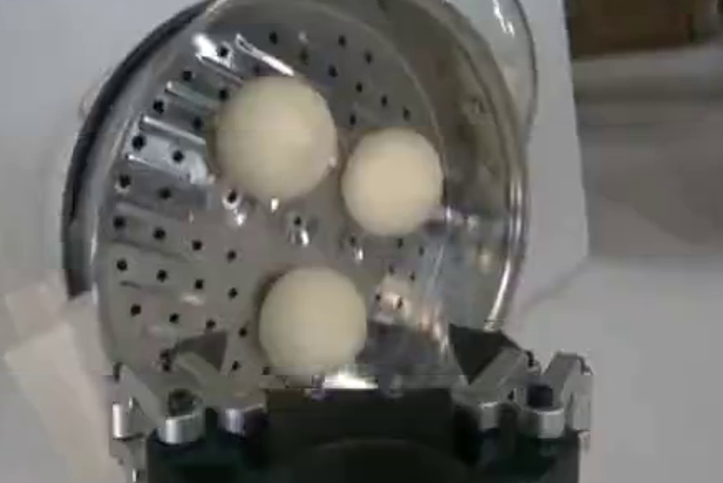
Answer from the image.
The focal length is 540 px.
1. The small pale cream baozi at (276, 131) — how wide is it in reality? Round it.
7 centimetres
